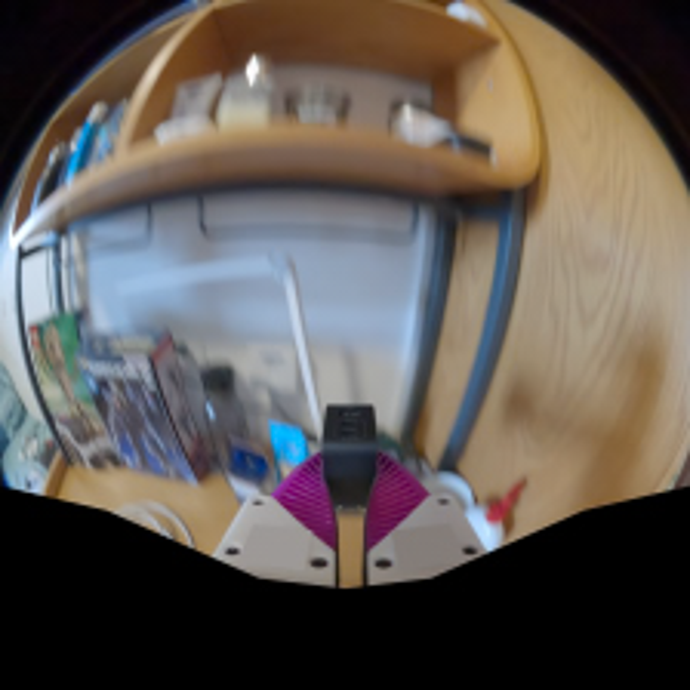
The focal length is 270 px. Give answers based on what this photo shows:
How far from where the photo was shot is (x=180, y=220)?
389 millimetres

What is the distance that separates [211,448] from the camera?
0.527m

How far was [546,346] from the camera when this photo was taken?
0.833 feet

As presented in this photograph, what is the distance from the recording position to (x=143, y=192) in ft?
0.785

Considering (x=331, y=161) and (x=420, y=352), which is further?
(x=420, y=352)

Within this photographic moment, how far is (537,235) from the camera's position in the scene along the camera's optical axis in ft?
0.823

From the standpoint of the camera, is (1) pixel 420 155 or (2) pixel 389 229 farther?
(2) pixel 389 229

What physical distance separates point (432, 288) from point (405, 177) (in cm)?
25.2

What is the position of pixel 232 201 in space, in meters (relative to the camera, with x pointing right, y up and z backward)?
(-0.197, 0.248, -0.393)

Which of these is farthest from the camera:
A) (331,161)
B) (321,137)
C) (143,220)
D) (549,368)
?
(143,220)

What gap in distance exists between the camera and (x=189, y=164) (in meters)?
0.181

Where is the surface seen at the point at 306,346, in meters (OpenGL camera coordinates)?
(-0.054, -0.003, -0.372)

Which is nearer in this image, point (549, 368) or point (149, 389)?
point (549, 368)

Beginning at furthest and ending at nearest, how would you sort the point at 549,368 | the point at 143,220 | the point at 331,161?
the point at 143,220
the point at 549,368
the point at 331,161

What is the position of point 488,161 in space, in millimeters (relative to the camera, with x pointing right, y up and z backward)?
(141, 180, -190)

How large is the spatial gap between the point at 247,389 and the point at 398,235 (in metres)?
0.428

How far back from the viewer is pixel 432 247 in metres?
0.462

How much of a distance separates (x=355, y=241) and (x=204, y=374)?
341 millimetres

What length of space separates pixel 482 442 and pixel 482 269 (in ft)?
0.892

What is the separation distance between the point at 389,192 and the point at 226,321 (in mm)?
370

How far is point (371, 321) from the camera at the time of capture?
535 mm

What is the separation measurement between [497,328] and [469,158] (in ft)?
0.723

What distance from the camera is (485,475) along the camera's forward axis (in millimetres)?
349
